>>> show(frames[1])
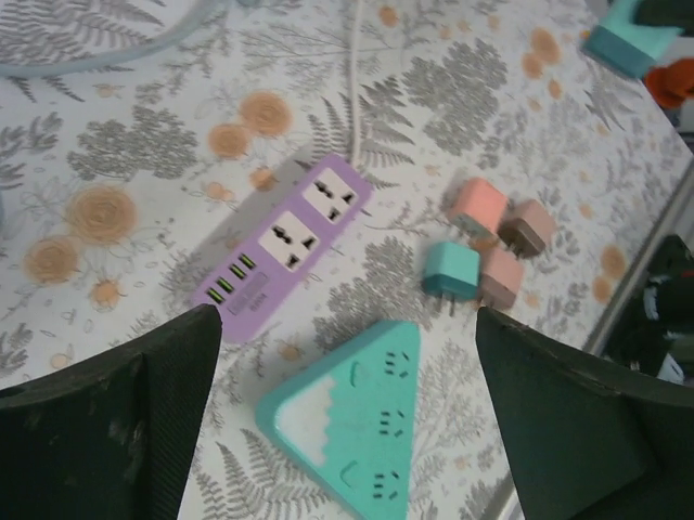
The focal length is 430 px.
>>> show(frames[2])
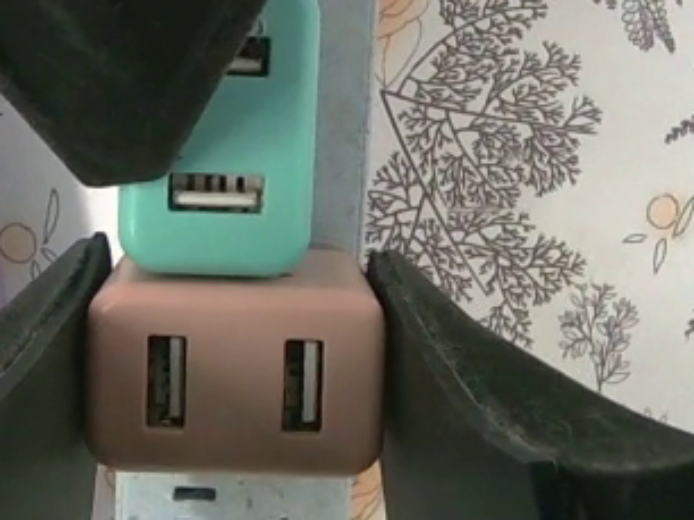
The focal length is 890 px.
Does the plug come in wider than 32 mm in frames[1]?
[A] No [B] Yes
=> [B] Yes
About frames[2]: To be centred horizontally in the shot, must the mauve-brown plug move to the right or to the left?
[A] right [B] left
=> [A] right
